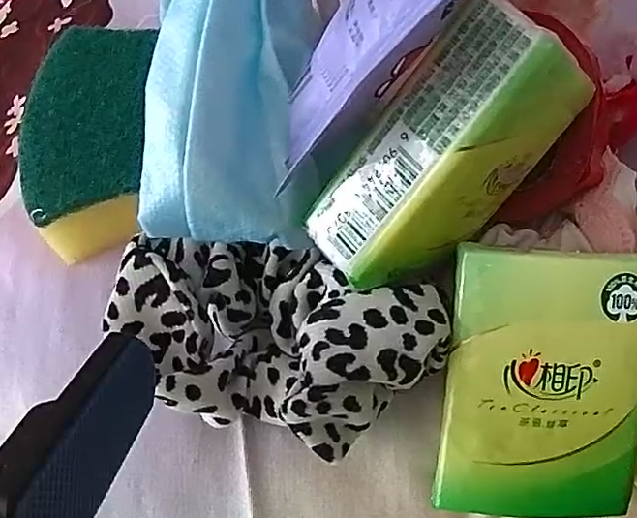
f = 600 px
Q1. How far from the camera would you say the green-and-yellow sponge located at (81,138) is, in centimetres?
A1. Somewhere near 16.1 centimeters.

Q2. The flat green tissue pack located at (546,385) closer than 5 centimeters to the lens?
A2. No

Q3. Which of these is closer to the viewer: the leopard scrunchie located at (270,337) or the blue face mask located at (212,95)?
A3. The blue face mask, I think.

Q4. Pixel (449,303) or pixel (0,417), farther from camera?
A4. My answer is pixel (0,417).

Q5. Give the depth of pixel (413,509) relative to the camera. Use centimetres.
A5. Approximately 14.4 centimeters.

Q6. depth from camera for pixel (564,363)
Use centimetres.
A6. It's roughly 12.0 centimeters from the lens.

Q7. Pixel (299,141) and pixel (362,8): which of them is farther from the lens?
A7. Looks like pixel (299,141).

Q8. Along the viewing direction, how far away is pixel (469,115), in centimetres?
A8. Looks like 10.6 centimeters.

